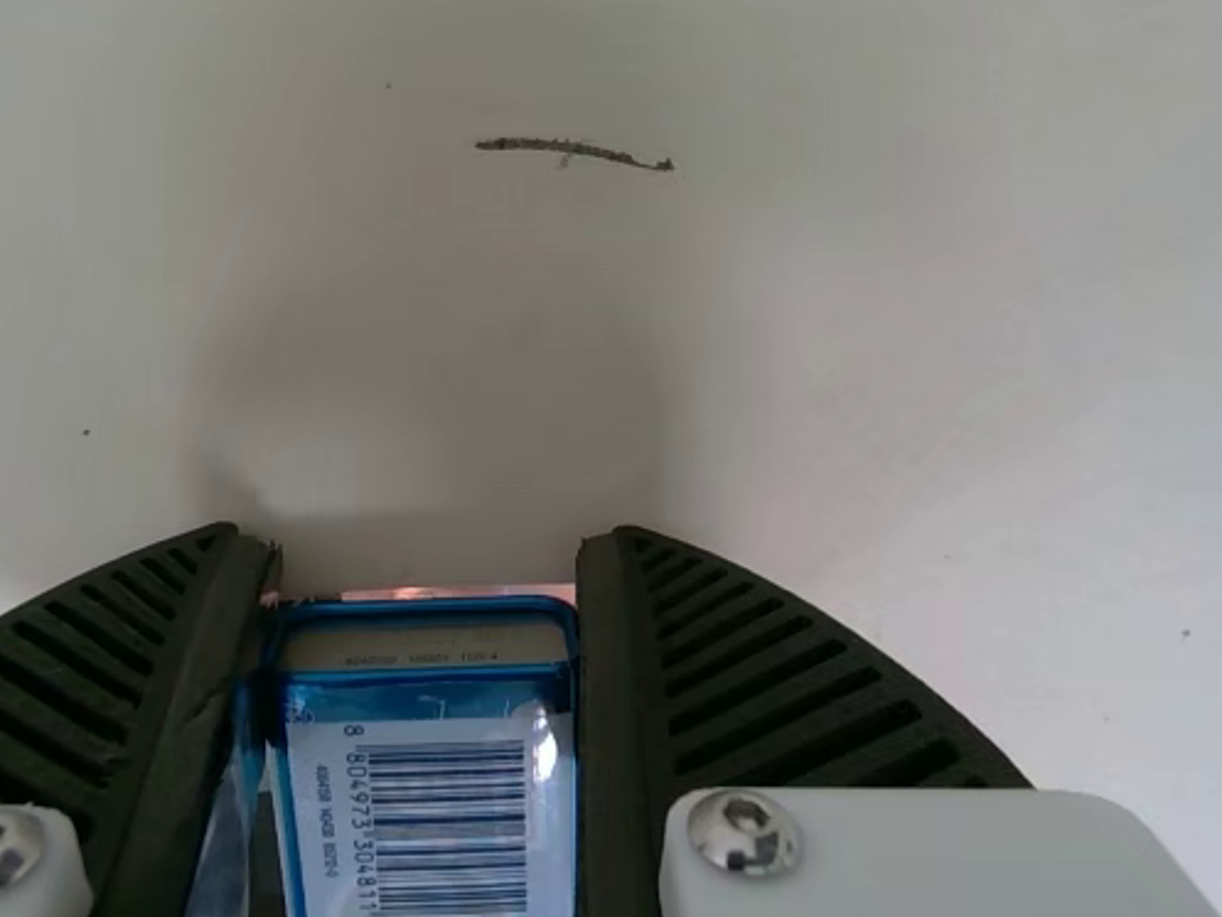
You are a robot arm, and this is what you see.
Let's figure out how wide the barcode is. I need it in millimeters.
=> 18
